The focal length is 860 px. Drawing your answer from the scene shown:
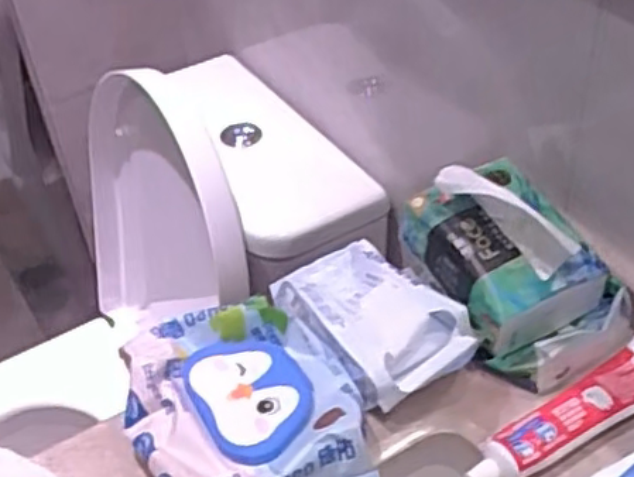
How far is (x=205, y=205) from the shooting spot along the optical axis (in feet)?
3.81

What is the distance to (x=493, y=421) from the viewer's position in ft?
1.92

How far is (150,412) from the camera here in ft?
1.90

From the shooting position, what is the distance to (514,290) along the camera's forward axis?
59.2 cm

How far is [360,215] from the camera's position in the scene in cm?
93.7

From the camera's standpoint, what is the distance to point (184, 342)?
617 mm

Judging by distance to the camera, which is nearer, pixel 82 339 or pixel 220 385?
pixel 220 385

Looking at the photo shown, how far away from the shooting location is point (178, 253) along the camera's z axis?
4.151ft

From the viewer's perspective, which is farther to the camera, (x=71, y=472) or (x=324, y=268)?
(x=324, y=268)

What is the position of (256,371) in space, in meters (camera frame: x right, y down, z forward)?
(-0.041, 0.091, 0.584)

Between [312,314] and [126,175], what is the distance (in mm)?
658

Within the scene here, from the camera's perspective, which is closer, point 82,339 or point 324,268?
point 324,268

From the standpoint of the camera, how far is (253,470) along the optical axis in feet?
1.71

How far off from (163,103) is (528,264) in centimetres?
61.0

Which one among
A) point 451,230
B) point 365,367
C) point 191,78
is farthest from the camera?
point 191,78

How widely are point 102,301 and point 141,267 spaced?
11.0 cm

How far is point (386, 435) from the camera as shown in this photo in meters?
0.59

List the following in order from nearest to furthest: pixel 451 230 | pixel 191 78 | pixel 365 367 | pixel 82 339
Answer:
pixel 365 367, pixel 451 230, pixel 191 78, pixel 82 339

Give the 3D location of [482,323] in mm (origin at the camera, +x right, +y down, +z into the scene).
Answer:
(118, 61, 604)

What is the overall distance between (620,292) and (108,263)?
35.88 inches

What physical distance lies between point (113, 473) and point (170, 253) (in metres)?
0.71

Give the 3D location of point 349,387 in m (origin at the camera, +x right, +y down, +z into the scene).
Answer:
(0.022, 0.100, 0.576)

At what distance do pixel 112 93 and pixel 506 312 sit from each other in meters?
0.67
